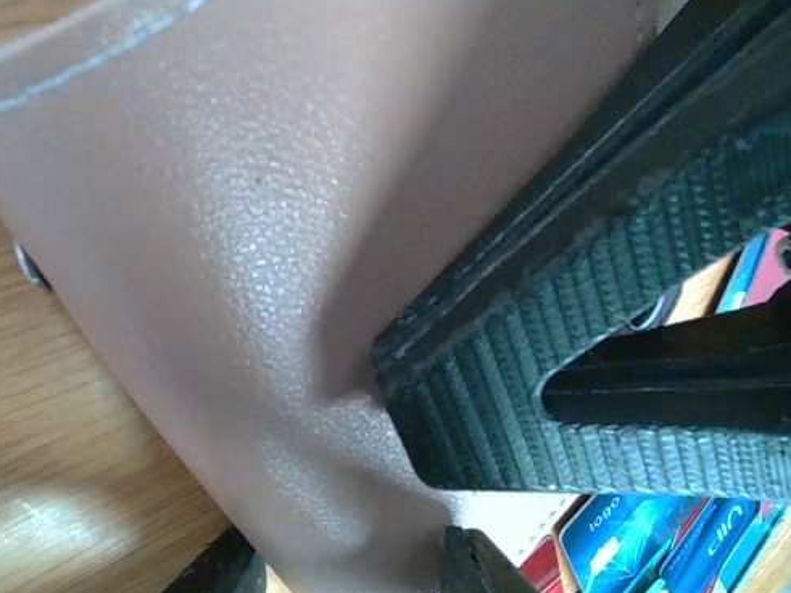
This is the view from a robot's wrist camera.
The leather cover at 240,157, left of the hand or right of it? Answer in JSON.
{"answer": "left"}
